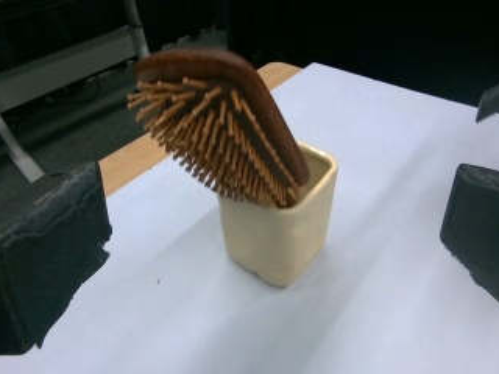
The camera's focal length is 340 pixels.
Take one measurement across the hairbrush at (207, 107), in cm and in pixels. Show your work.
Physical size ≈ 13.1 cm
Endpoints: (153, 53), (299, 199)
Apparent size = sqrt((299 - 153)^2 + (199 - 53)^2) = 206 px
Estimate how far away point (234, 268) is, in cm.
33.4
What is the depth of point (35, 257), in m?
0.06
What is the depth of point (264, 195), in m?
0.22
